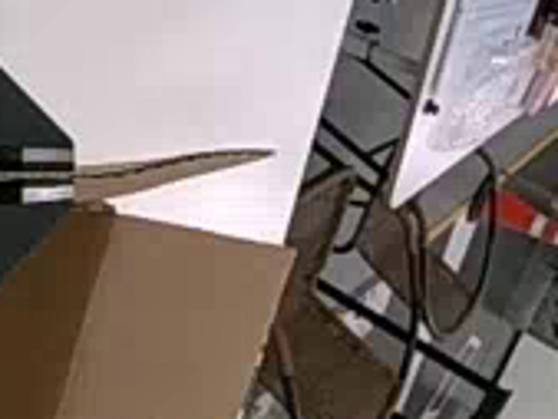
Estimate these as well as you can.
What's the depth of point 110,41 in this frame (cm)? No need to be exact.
37cm.
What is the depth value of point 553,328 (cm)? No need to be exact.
1115cm.
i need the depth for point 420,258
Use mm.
1805mm.
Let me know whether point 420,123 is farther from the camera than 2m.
No.
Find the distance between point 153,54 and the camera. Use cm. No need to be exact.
40cm.
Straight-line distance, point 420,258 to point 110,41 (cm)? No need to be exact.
151cm.
